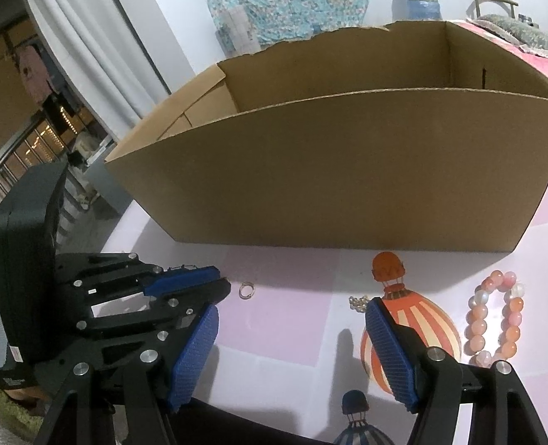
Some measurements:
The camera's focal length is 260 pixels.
box position in the image: (334,174)
